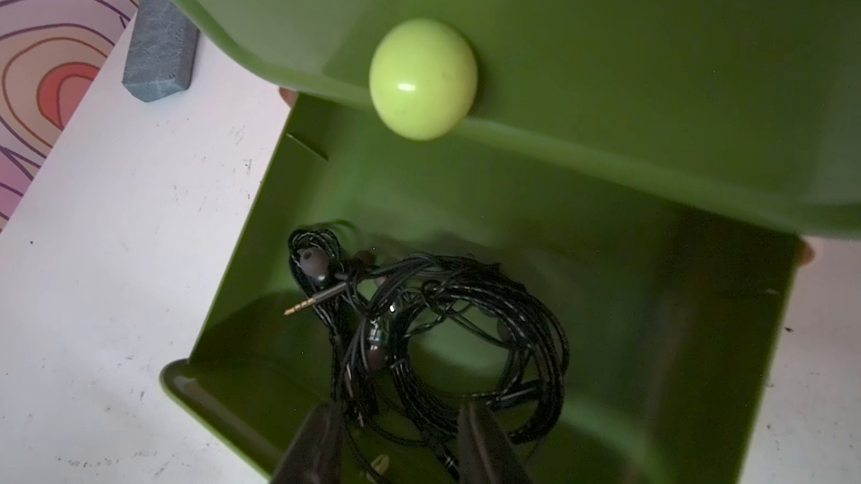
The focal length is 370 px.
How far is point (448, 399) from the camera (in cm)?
17.0
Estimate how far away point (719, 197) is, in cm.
8.2
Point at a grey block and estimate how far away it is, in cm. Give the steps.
Location: (160, 59)
Edge pixels: (131, 38), (194, 52)
Size in the image = √((194 - 131)² + (52 - 38)²) = 65 px
Physical size ≈ 7.4 cm
Depth = focal length × physical size / size in the image = 370 × 7.4 / 65 = 42.1 cm
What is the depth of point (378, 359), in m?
0.173
